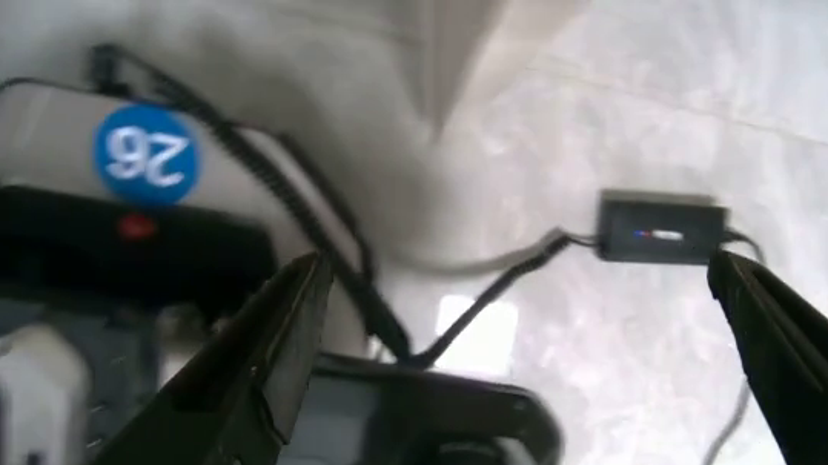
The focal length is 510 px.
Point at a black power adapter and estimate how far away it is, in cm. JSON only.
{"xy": [653, 230], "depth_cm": 79.4}
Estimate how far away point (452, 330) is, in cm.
85.0
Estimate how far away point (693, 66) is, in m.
0.804
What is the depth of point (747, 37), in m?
0.804
